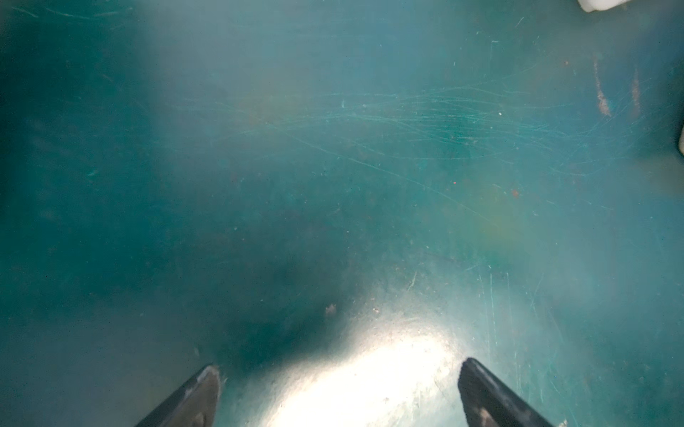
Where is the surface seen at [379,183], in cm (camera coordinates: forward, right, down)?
(16.1, 2.8, -3.0)

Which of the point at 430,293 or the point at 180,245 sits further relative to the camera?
the point at 430,293

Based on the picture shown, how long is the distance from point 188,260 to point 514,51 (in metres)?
0.29

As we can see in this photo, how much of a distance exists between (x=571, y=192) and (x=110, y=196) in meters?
0.32

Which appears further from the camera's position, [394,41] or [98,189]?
[394,41]

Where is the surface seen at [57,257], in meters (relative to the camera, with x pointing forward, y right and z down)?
(0.120, -0.141, 0.011)

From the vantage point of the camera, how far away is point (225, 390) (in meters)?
0.13

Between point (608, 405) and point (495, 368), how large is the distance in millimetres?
107

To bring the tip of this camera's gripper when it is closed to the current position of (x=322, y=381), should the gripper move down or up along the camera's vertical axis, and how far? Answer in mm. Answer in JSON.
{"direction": "down", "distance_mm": 31}

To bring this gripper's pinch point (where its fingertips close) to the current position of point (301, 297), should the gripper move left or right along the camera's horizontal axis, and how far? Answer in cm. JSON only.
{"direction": "left", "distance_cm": 2.1}

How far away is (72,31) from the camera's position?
13.2 cm

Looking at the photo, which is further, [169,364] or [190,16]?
[190,16]

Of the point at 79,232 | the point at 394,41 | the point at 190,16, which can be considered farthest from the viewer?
the point at 394,41

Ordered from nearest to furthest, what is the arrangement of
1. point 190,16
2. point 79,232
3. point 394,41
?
point 79,232 < point 190,16 < point 394,41

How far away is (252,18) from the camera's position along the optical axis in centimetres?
15.5

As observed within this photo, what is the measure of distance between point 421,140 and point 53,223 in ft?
0.71

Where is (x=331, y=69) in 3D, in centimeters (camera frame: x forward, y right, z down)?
(16.3, -0.4, -10.4)

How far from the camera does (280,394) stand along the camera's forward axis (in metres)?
0.14

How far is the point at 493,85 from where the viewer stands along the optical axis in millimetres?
191

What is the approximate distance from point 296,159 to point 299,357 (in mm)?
111

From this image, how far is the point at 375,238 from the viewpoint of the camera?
156mm

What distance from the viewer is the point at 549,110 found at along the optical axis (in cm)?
20.1

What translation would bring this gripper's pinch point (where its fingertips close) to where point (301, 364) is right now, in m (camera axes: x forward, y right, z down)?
(0.045, -0.020, 0.021)

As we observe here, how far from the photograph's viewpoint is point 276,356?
13.6 cm

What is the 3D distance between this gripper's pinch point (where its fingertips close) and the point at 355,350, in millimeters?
56

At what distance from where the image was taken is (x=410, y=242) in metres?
0.16

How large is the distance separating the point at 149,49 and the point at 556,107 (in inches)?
11.90
